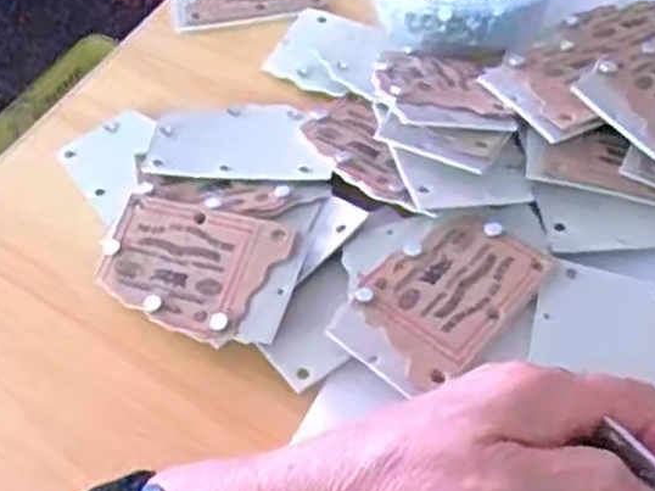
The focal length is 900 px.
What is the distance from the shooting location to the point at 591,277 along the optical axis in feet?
1.20

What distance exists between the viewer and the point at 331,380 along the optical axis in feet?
1.14

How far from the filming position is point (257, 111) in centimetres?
43.1

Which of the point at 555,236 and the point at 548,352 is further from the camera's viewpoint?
the point at 555,236

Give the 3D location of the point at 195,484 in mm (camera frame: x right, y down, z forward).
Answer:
(-39, 70, 264)

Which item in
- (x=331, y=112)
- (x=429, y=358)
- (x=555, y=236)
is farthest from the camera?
(x=331, y=112)

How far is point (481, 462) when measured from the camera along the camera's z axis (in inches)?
9.69

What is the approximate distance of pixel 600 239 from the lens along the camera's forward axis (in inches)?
15.03

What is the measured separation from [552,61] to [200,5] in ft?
0.63

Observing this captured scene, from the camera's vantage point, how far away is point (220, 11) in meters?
0.49

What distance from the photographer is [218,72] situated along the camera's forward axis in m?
0.46

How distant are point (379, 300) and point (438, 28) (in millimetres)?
154

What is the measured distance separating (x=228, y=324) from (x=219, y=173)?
8.0 cm

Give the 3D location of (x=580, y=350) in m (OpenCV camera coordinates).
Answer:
(0.096, 0.040, 0.346)

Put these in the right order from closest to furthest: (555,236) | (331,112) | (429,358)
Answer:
(429,358)
(555,236)
(331,112)

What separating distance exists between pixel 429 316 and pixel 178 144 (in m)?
0.15

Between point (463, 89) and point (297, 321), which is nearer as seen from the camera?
point (297, 321)

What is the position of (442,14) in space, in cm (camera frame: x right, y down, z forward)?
(5.5, -11.1, 43.2)

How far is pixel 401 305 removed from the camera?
355mm

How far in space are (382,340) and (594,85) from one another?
0.15m

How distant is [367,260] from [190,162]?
0.316 feet

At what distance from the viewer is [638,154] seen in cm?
38.7
